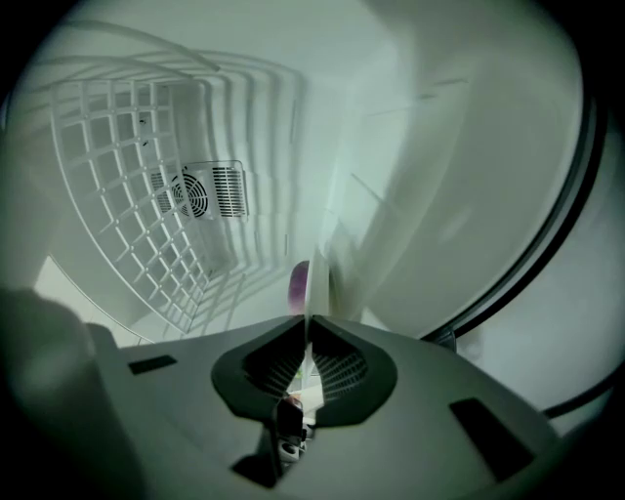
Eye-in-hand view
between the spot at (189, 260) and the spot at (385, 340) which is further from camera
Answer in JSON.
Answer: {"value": "spot at (189, 260)"}
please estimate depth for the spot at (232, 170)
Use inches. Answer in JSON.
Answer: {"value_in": 7.7}
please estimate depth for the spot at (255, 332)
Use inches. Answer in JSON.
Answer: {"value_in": 3.1}
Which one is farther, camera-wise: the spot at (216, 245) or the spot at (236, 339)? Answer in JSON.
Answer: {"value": "spot at (216, 245)"}
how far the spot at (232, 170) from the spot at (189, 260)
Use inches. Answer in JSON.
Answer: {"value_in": 6.9}
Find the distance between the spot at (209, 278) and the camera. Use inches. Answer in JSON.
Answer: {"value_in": 11.2}
